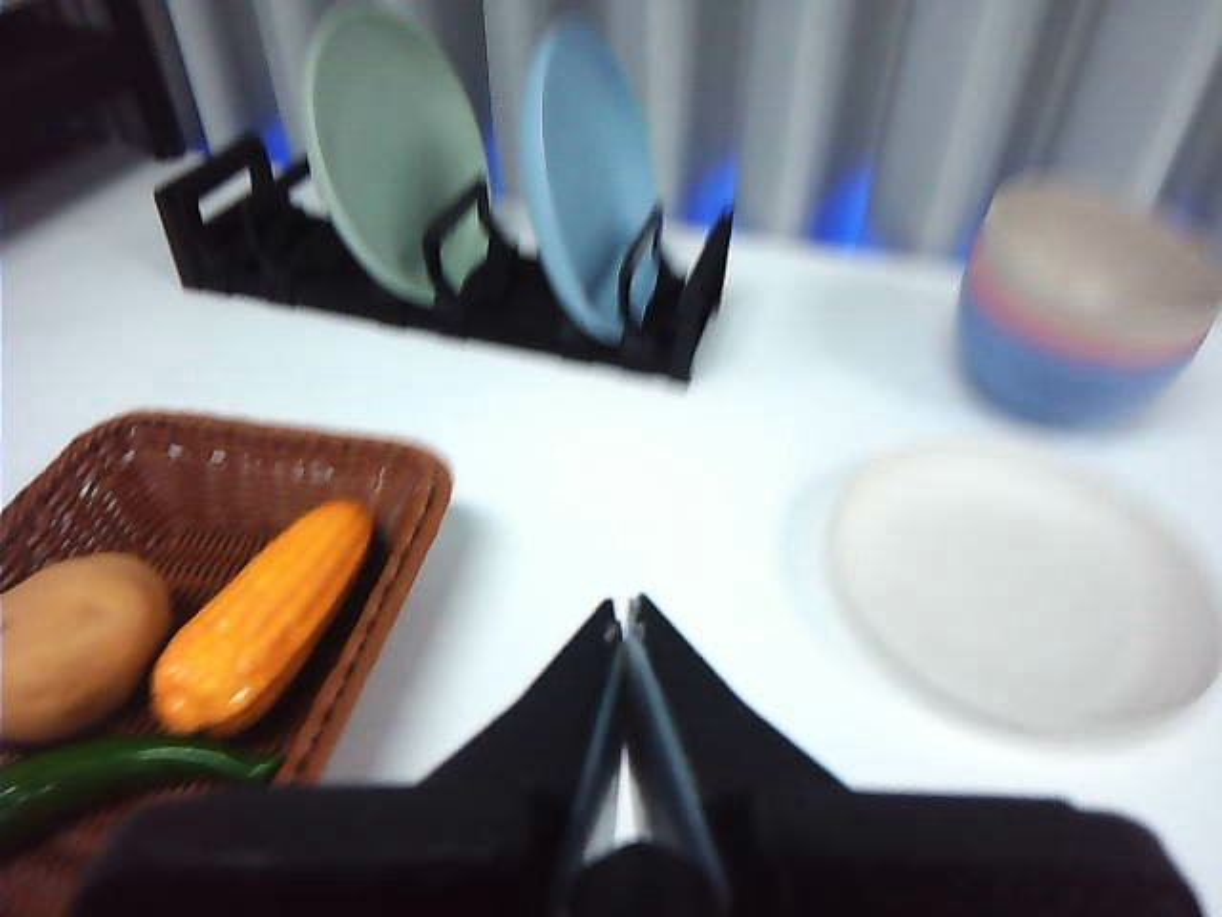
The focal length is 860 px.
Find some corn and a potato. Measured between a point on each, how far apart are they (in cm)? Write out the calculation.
Corn: pixel (258, 616), depth ~ 36.0 cm
Potato: pixel (75, 644), depth ~ 33.8 cm
Offset in the image plane ~ 6.3 cm
Depth offset = 36.0 - 33.8 = 2.2 cm
Total distance = sqrt(offset in the image plane**2 + depth offset**2) = sqrt(6.3**2 + 2.2**2) = 6.7 cm
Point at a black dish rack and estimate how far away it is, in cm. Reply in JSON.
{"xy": [447, 289], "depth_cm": 62.8}
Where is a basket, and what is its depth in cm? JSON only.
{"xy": [375, 476], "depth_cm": 44.4}
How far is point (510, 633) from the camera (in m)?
0.442
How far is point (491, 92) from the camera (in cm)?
75.6
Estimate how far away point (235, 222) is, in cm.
68.5
